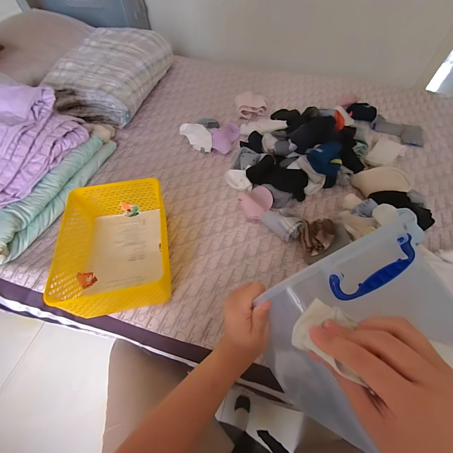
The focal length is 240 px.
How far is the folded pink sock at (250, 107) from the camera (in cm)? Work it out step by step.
Edges: (235, 105), (267, 105)
Actual span ≈ 11.6 cm
Span in pixels = 267 − 235 = 32 px
Depth = focal length × actual span / span in pixels = 240 × 11.6 / 32 = 87.0 cm
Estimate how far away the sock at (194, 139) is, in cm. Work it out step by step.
Edges: (182, 124), (210, 152)
Actual span ≈ 13.0 cm
Span in pixels = √((210 − 182)² + (152 − 124)²) = 40 px
Depth = focal length × actual span / span in pixels = 240 × 13.0 / 40 = 78.0 cm
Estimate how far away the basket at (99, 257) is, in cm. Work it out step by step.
Edges: (105, 183), (105, 315)
Actual span ≈ 30.0 cm
Span in pixels = 315 − 183 = 132 px
Depth = focal length × actual span / span in pixels = 240 × 30.0 / 132 = 54.5 cm
